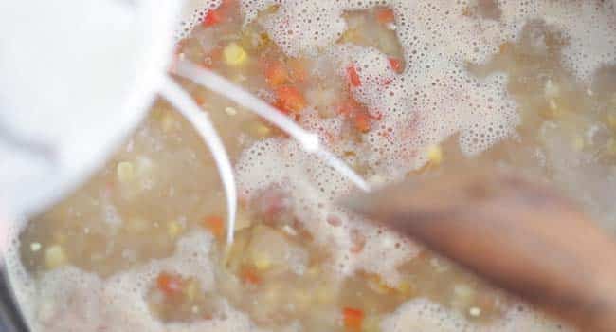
### I'd like the distance from the camera to the diced potato @ <274, 249>. Give it in cm.
41.5 centimeters

### distance from camera to the point at <99, 220>, in cm?
41.7 centimeters

### Assess if the point at <146, 29> is at a larger distance from the camera than the point at <348, 65>. Return a boolean.
false

### Checking: how far is the diced potato @ <274, 249> from the point at <99, 220>, in cm?
5.9 centimeters

### Say the depth of the point at <196, 76>. Give it in cm.
41.5 centimeters

